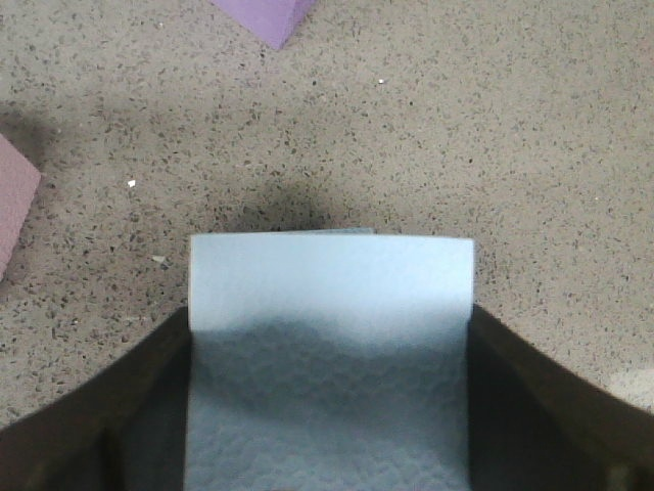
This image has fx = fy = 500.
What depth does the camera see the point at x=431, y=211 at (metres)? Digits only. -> 0.269
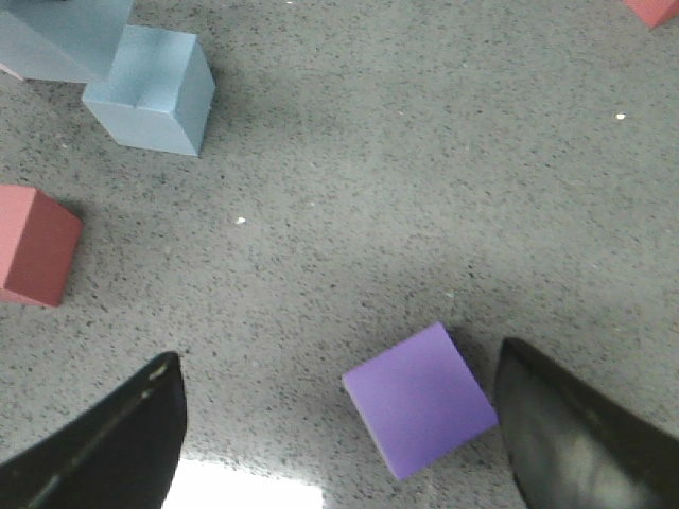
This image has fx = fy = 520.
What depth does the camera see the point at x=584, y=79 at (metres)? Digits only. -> 0.404
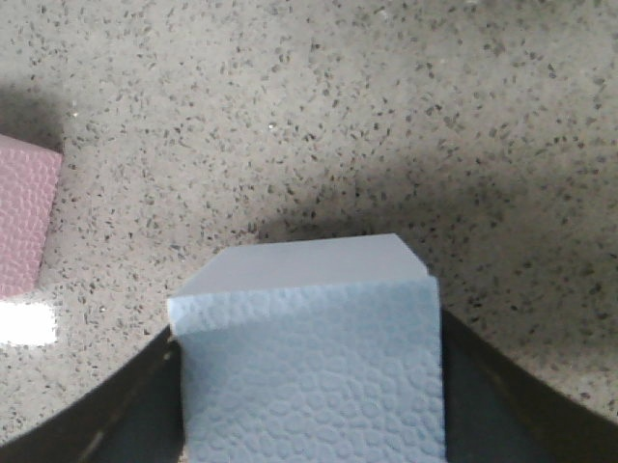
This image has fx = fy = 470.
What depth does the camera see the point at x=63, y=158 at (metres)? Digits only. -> 0.194
